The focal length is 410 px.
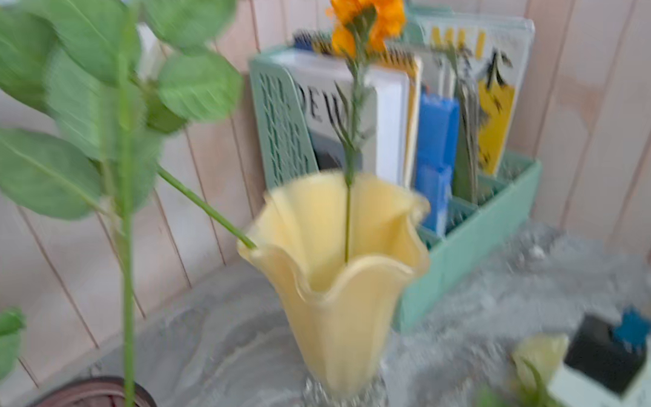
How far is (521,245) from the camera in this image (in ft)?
2.04

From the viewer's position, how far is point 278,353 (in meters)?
0.49

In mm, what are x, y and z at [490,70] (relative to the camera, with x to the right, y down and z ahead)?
(238, -180, 617)

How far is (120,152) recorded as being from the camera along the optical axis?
7.04 inches

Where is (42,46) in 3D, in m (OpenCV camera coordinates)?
(-0.133, -0.069, 0.185)

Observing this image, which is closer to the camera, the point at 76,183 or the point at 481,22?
the point at 76,183

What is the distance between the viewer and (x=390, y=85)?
1.319 ft

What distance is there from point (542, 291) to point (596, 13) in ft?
1.14

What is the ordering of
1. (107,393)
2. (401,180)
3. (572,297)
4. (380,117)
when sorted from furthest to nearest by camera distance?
(572,297), (401,180), (380,117), (107,393)

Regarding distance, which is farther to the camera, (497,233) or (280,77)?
(497,233)

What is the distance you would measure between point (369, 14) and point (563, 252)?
17.55 inches

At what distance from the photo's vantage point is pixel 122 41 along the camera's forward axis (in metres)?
0.18

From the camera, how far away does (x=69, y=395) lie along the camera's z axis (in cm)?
21.9

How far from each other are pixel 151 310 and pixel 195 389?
0.16 m

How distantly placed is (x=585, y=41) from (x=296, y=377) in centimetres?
56.5

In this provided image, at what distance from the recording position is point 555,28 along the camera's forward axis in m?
0.60

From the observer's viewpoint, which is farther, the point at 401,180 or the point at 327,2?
the point at 327,2

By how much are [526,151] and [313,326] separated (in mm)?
539

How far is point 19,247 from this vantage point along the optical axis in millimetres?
429

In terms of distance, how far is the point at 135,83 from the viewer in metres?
0.18

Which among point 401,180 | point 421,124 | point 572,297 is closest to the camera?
point 401,180

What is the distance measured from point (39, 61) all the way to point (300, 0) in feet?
1.54

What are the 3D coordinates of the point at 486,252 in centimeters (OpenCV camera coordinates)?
(23.0, 6.7, 60.0)
